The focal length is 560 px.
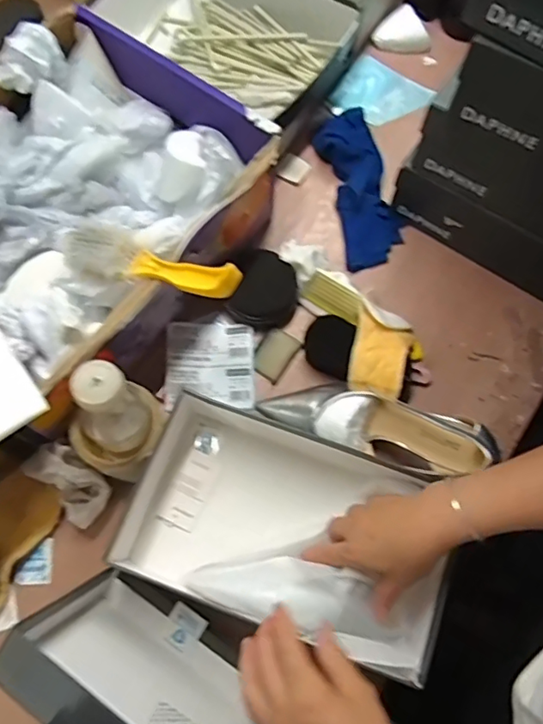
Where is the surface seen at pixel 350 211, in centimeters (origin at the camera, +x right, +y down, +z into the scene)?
(10.2, -19.6, 72.9)

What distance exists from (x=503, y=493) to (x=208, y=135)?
0.471 m

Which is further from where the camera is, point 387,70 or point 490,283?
point 387,70

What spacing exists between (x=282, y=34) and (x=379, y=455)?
0.601 meters

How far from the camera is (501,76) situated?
470 mm

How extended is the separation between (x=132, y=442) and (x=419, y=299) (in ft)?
1.256

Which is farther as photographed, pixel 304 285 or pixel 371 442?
pixel 304 285

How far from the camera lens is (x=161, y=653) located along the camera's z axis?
0.540 m

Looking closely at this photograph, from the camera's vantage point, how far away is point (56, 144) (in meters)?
0.598

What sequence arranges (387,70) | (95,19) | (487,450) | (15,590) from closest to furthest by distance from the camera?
(487,450) < (15,590) < (95,19) < (387,70)

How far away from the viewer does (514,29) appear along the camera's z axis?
448 millimetres

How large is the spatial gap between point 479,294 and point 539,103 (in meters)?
0.268

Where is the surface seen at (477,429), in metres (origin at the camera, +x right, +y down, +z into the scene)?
(0.192, 0.063, 0.525)

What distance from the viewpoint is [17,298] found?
1.911 feet

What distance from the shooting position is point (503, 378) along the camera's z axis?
0.660 m

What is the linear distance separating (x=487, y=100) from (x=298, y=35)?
0.401m

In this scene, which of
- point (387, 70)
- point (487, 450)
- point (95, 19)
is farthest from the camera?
point (387, 70)

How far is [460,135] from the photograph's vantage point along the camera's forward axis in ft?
1.840

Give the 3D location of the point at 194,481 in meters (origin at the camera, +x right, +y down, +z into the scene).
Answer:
(-0.083, 0.130, 0.609)

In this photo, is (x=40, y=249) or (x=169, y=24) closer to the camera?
(x=40, y=249)

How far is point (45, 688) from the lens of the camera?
38.6 cm

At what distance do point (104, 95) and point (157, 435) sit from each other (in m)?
0.418

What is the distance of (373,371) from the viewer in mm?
615
